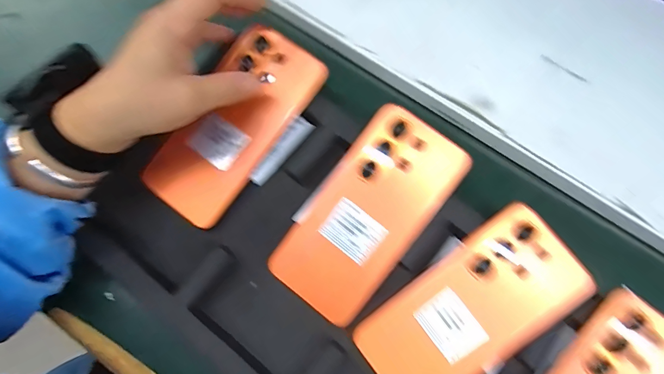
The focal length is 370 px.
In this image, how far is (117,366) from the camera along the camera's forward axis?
0.30 m

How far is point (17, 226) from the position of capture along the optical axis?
0.24 m

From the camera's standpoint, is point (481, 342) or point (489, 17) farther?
point (489, 17)

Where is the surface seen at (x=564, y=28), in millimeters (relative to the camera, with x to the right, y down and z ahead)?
(218, -148, 350)

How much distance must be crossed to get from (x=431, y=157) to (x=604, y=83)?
20.0 centimetres

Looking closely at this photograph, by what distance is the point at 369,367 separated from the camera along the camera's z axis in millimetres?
282

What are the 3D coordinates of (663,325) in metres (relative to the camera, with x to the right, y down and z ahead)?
(0.235, 0.098, 0.265)

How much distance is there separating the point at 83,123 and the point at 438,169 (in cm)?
25.2

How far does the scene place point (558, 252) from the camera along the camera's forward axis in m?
0.28

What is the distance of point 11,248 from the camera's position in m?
0.25

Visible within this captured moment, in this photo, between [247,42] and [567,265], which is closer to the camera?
[567,265]

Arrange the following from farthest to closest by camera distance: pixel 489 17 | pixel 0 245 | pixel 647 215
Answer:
pixel 489 17
pixel 647 215
pixel 0 245

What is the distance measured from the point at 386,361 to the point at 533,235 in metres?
0.15

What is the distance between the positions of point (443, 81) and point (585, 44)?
0.13 meters

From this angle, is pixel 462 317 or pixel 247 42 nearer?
pixel 462 317

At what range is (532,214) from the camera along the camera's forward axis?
28.4cm

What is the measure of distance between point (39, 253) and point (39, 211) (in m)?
0.04

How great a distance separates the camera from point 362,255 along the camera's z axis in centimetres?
29.3

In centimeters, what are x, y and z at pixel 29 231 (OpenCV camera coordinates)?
(-20.0, 2.9, 24.7)

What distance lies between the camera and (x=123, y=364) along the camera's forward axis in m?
0.30

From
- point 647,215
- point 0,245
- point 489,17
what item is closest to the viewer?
point 0,245

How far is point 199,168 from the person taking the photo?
1.018 feet

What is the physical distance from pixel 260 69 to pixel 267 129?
5.3 centimetres
